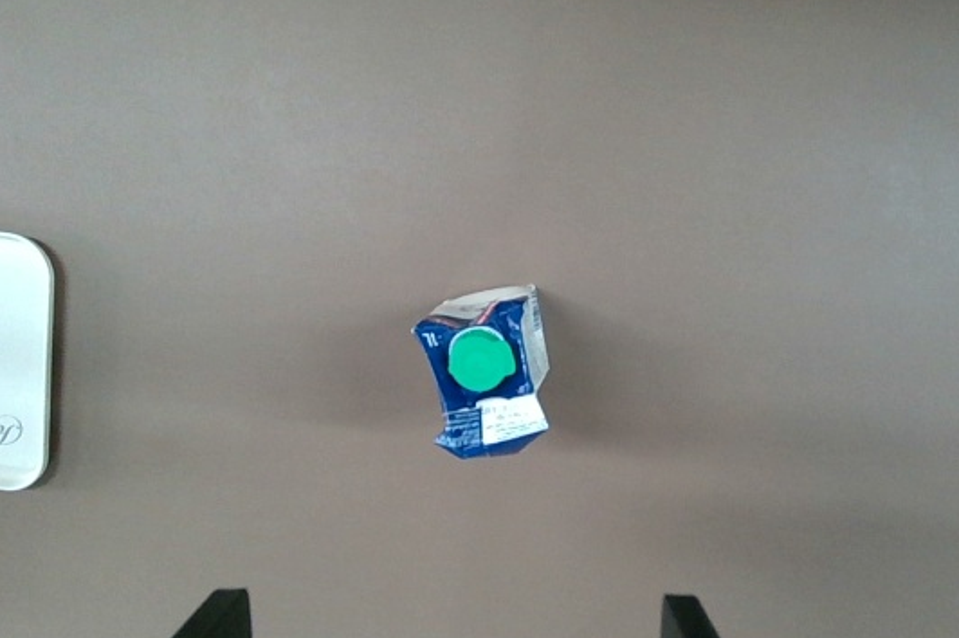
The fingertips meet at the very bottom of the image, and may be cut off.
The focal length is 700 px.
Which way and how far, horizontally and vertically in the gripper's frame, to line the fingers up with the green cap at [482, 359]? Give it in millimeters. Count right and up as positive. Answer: (-2, 35)
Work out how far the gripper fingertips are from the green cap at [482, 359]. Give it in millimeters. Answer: 213
